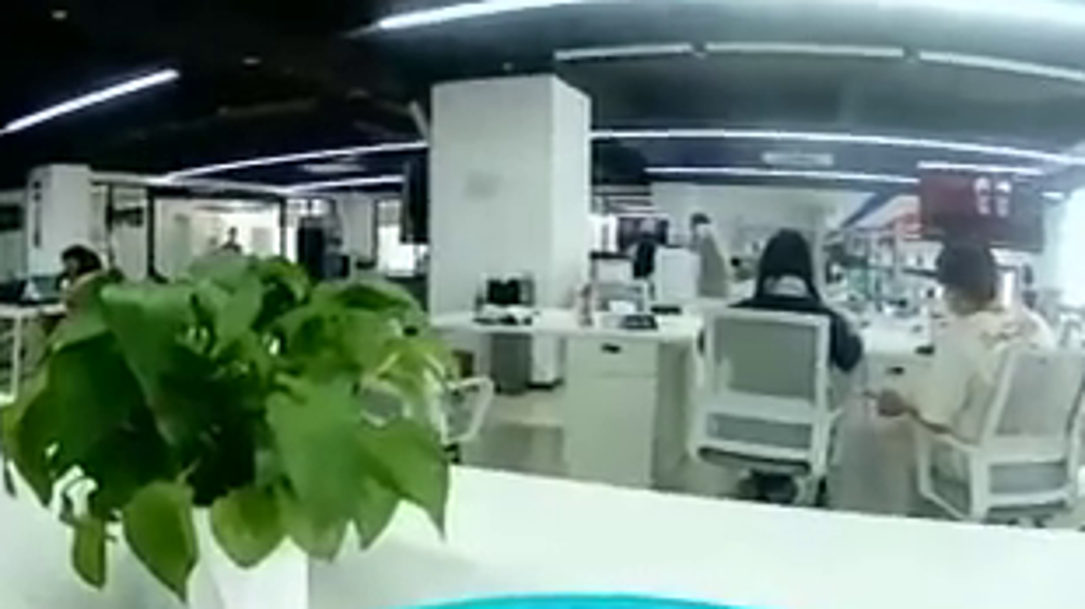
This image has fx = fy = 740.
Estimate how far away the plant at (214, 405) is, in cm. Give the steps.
True size ≈ 17.8 cm
Opposite edges: (184, 281), (253, 563)
Size in the image = √((253 - 184)² + (563 - 281)²) = 290 px
Depth = focal length · true size / size in the image = 740 · 17.8 / 290 = 45.4 cm
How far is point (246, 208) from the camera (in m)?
5.488
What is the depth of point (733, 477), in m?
2.903
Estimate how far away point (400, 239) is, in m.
5.380
